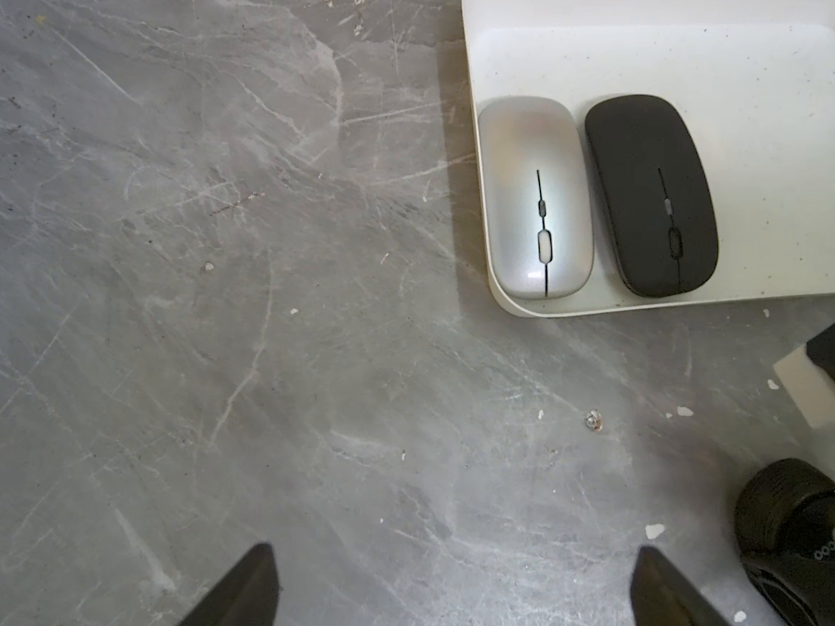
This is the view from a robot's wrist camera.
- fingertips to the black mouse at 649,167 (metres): 0.231
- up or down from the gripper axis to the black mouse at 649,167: up
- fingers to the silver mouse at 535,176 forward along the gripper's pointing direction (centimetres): 18.9
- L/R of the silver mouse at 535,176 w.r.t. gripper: right
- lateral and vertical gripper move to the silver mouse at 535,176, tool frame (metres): 0.048 right; 0.032 up
